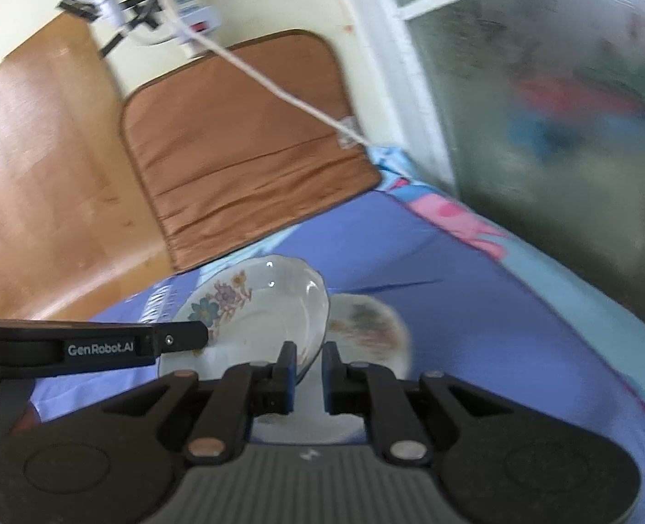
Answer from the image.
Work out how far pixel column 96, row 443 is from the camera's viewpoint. Approx. 4.7 cm
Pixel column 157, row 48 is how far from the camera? Approx. 43.8 cm
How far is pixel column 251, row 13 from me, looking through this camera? Approx. 45.3 cm
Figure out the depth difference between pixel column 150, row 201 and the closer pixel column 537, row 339 Approx. 36.0 cm
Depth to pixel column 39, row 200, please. Approx. 47.7 cm
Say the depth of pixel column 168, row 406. Approx. 6.6 cm
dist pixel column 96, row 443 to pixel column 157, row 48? Approx. 59.8 cm
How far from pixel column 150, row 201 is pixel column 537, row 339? Approx. 58.0 cm
